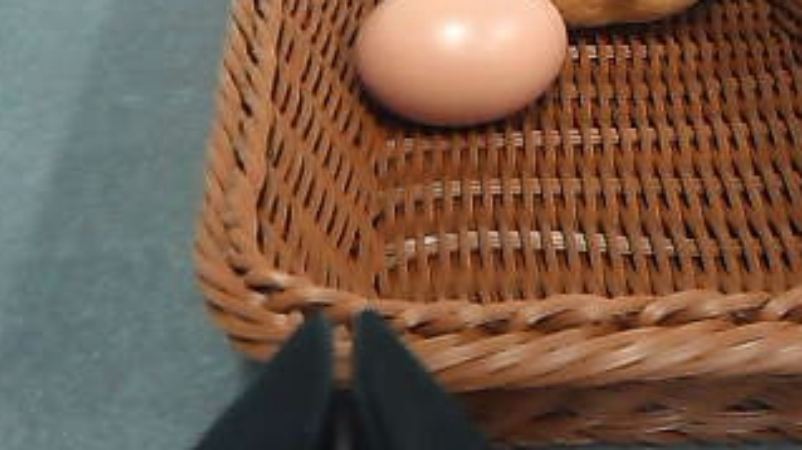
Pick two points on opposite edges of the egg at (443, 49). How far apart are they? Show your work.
Real size: about 5.8 cm
Edges: (355, 49), (566, 49)
Apparent size = 566 - 355 = 211 px
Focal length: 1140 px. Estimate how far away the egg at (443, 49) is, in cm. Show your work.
Depth = focal length * real size / apparent size = 1140 * 5.8 / 211 = 31.3 cm
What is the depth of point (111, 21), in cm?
41.2
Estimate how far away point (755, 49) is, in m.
0.353
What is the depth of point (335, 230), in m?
0.273
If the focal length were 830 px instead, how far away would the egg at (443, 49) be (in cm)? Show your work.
Depth = focal length * real size / apparent size = 830 * 5.8 / 211 = 22.8 cm
